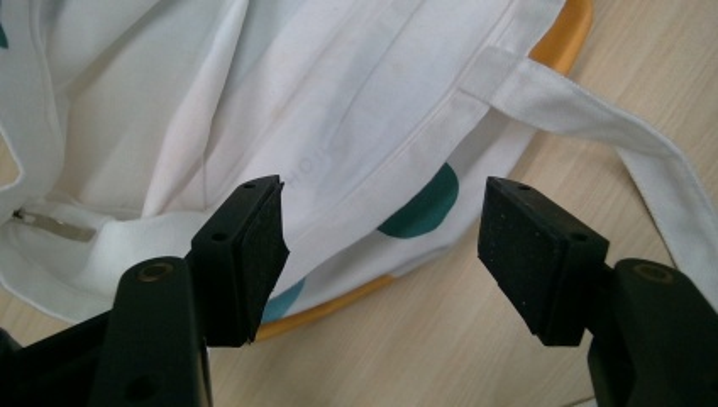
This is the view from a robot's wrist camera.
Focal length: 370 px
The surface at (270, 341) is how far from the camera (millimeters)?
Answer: 225
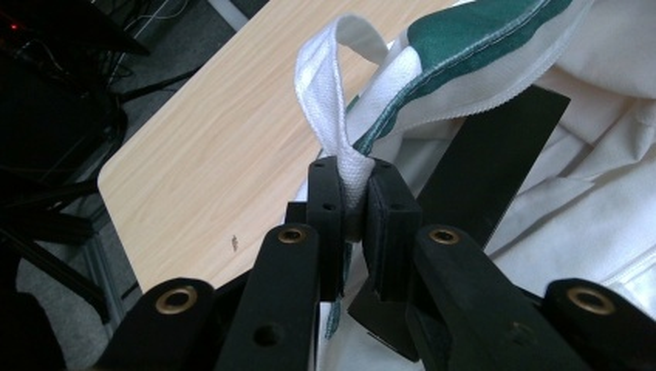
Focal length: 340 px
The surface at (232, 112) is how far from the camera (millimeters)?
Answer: 376
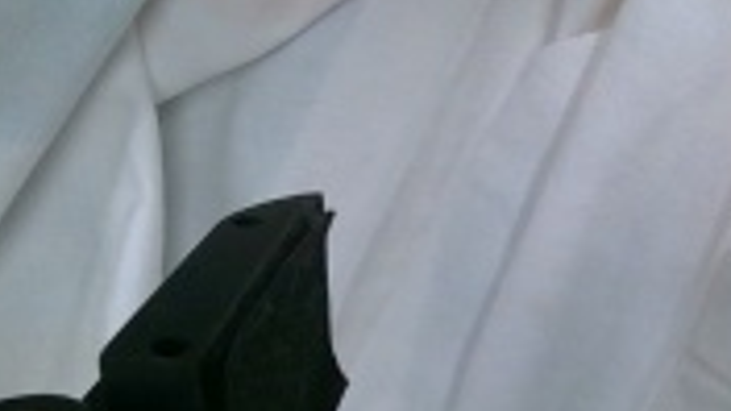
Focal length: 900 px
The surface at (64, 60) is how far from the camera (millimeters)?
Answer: 217
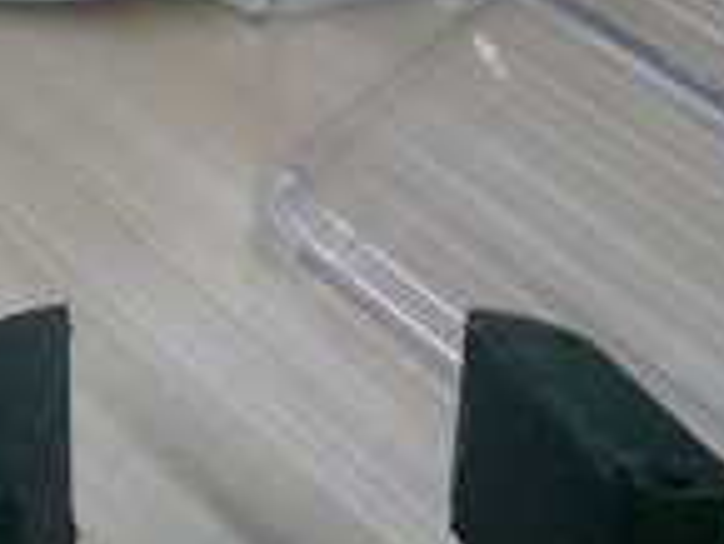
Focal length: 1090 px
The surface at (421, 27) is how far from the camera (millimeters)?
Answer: 214
